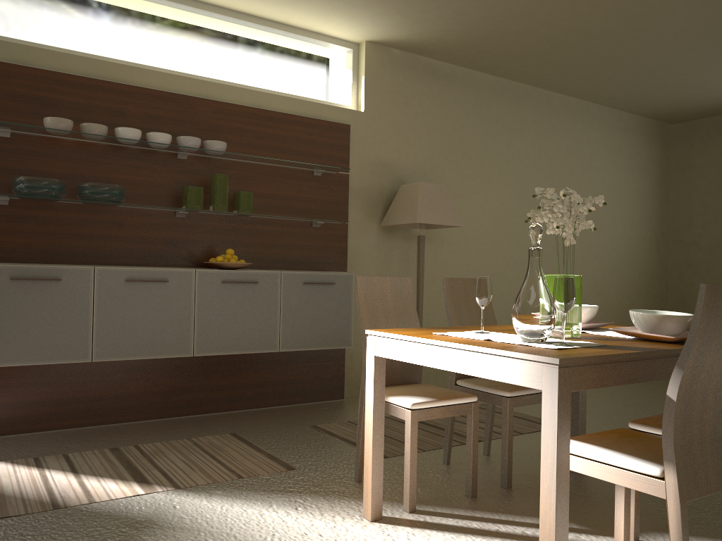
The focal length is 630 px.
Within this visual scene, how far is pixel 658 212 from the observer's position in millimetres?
7675

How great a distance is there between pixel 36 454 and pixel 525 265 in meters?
4.65

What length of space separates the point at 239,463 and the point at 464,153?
3.70 metres

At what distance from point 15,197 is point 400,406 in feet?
8.39

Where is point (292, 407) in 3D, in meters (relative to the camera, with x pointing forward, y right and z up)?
(4.77, -0.52, -1.05)

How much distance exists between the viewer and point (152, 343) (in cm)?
391

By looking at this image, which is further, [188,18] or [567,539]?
[188,18]

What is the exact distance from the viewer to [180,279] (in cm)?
401

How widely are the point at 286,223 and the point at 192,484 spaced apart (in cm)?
230

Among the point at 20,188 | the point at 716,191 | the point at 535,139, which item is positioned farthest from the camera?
the point at 716,191

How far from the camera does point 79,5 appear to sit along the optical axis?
4130 mm

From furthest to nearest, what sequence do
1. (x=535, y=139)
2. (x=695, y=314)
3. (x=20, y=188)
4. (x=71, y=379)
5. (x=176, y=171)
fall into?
(x=535, y=139)
(x=176, y=171)
(x=71, y=379)
(x=20, y=188)
(x=695, y=314)

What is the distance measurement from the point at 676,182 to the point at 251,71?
5616mm

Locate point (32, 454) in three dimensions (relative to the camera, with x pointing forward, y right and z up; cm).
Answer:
(341, -179, -101)

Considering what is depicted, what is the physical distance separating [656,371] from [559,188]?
484 centimetres

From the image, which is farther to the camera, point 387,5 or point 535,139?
point 535,139

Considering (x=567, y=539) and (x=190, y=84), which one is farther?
(x=190, y=84)

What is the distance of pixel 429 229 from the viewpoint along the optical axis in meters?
5.49

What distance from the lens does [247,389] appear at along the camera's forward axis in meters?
4.64

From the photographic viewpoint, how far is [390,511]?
8.89 feet

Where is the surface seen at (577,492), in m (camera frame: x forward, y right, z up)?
(3.00, 1.04, -1.07)

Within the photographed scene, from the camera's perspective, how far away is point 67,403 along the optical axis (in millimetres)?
3958

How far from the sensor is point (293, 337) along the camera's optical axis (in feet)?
14.6
